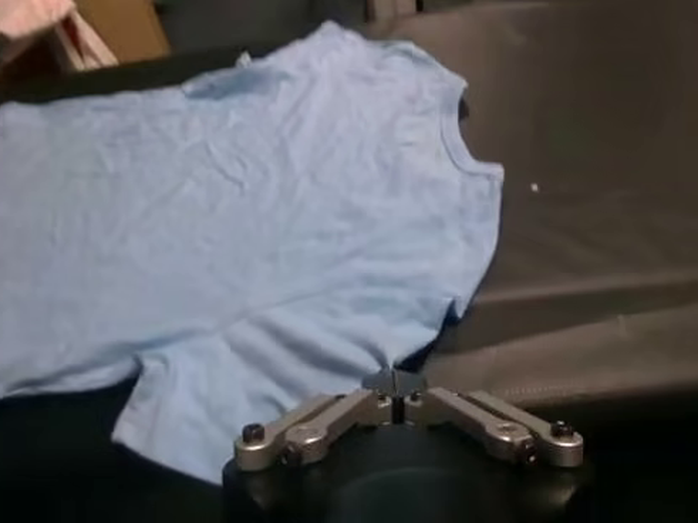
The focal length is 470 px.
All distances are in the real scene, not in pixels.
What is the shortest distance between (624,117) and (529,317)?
0.228 m

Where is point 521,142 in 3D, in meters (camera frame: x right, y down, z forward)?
(0.142, -0.098, 0.381)

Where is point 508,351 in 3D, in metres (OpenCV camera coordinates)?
(0.088, 0.050, 0.254)

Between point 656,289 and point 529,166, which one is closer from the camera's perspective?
point 656,289

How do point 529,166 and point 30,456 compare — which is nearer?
point 30,456

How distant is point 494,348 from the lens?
0.256 metres

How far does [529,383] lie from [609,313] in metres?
0.067

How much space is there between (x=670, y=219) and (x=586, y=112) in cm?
13.8

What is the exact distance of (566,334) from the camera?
255mm

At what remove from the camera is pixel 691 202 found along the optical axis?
30.4cm

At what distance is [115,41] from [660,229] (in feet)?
9.076

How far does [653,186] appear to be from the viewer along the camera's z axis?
0.320 m

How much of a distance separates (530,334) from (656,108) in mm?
259

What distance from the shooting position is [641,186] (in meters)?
0.322

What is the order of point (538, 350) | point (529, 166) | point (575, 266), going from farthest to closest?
1. point (529, 166)
2. point (575, 266)
3. point (538, 350)

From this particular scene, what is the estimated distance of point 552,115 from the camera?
398 millimetres

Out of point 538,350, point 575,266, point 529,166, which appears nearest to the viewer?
point 538,350

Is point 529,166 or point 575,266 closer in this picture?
point 575,266

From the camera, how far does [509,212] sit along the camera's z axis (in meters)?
0.327

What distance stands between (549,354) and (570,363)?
11mm

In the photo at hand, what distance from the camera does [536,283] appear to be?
0.282 metres

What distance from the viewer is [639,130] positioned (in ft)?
1.198

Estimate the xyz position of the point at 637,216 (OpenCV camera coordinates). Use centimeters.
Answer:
(19.4, -3.0, 30.4)
